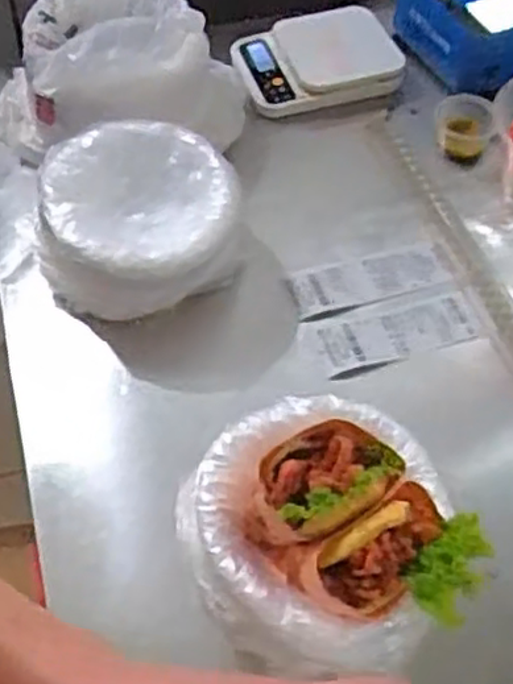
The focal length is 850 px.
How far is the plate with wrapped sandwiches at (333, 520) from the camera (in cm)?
60.7
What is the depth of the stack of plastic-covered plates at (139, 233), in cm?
81.4
